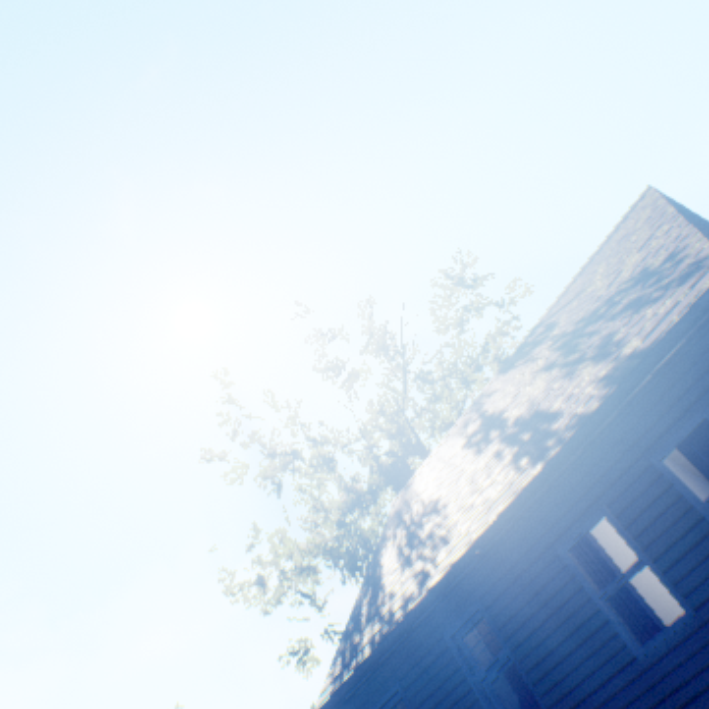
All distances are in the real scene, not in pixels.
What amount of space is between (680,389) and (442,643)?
5.85m

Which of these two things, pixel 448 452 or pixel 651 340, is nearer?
pixel 651 340

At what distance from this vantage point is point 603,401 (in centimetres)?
902

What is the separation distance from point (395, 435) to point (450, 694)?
17.4 metres

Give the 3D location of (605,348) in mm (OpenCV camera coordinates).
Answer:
(4016, -156, 10155)

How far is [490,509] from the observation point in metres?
10.7

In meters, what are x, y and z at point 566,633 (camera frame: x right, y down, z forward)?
(3.03, 3.90, 9.60)

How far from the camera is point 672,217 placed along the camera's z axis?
11.0 meters

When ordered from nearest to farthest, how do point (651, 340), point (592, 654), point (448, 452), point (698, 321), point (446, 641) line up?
1. point (698, 321)
2. point (651, 340)
3. point (592, 654)
4. point (446, 641)
5. point (448, 452)

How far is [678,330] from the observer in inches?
320

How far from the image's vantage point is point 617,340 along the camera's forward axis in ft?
32.4

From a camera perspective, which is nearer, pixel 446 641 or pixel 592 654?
pixel 592 654

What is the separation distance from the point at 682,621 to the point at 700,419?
251cm

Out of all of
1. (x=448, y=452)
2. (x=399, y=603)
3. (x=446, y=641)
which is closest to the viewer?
(x=446, y=641)

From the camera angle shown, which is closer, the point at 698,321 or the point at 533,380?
the point at 698,321

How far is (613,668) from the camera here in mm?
9086

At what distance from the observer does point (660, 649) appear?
28.3 ft

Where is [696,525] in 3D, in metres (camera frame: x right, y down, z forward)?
(4.32, 2.09, 8.34)

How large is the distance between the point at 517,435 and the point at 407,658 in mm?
4362

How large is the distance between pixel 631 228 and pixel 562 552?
7.11 meters

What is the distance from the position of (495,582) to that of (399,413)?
18095 millimetres

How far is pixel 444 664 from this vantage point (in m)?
11.2

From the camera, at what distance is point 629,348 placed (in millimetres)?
9226
